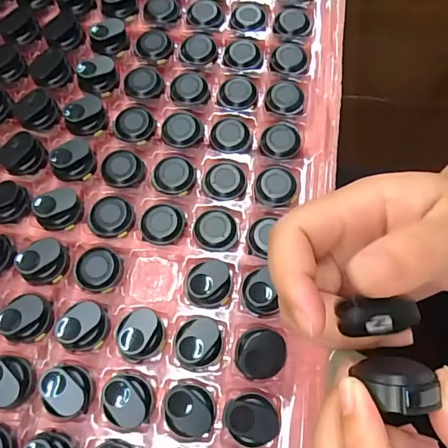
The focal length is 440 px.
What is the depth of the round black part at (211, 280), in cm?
27.5
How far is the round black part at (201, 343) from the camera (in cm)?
26.2
